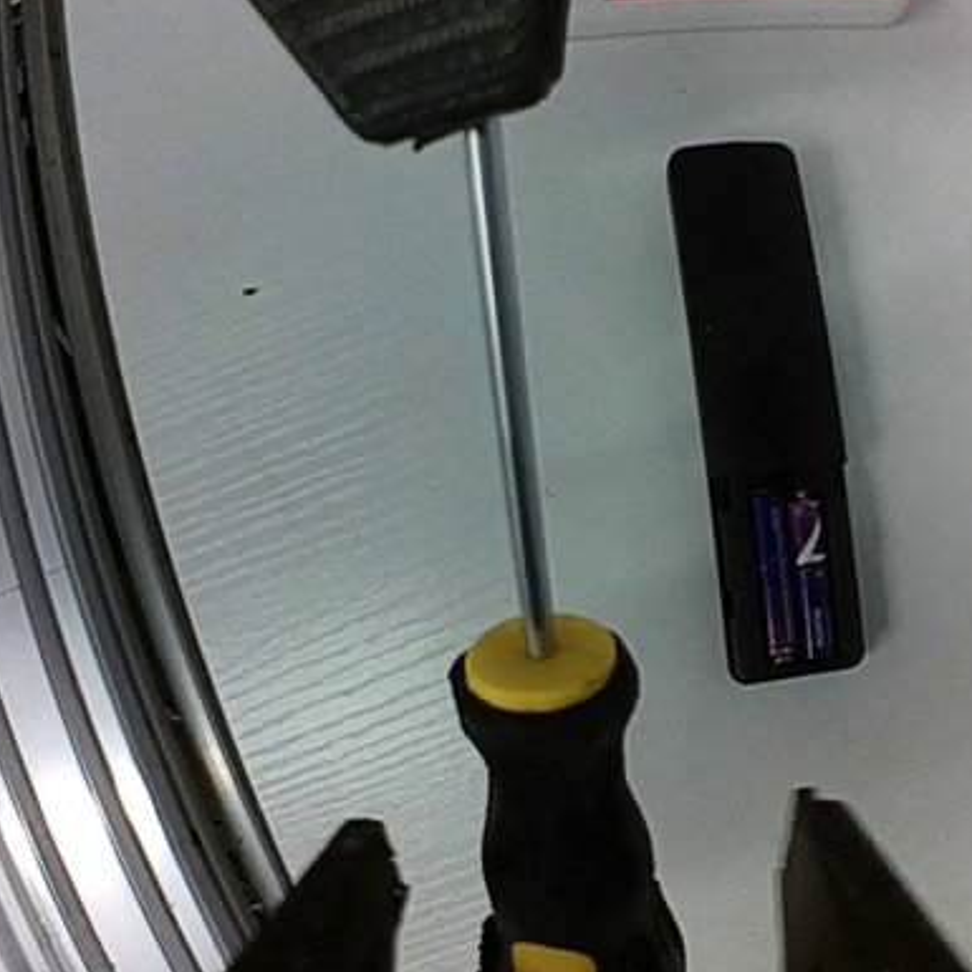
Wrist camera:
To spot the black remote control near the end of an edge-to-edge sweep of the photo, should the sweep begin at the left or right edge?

Left

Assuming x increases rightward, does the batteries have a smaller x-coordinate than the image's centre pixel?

No

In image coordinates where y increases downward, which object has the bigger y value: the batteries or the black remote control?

The batteries

